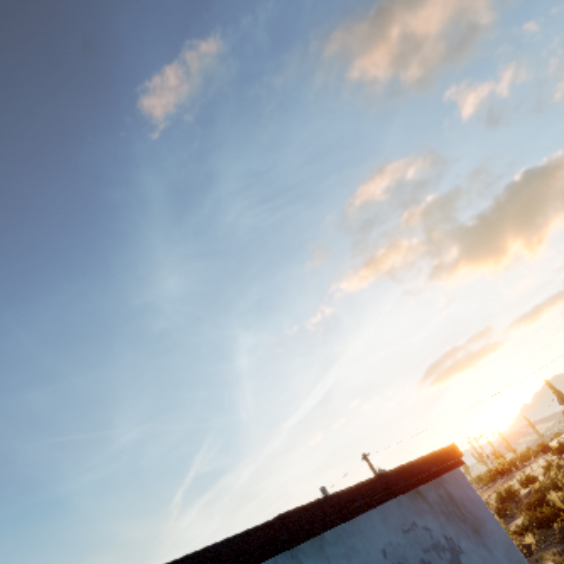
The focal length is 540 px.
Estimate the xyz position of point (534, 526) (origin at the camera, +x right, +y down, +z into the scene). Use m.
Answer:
(13.89, 14.20, 32.06)

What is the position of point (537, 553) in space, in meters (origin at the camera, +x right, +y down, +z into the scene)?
(12.26, 13.66, 27.71)

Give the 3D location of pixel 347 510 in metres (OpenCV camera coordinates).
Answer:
(0.56, 2.12, 4.86)

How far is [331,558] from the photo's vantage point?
446cm

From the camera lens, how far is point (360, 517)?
5.01m

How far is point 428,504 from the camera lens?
5.75 metres

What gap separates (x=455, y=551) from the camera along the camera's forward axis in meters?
5.48

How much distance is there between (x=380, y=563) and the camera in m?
4.76

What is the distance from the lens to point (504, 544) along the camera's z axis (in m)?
6.05

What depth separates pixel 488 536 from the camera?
599 cm

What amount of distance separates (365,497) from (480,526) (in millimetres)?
1735

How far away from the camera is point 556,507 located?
104 feet

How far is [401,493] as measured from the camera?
5.51 metres
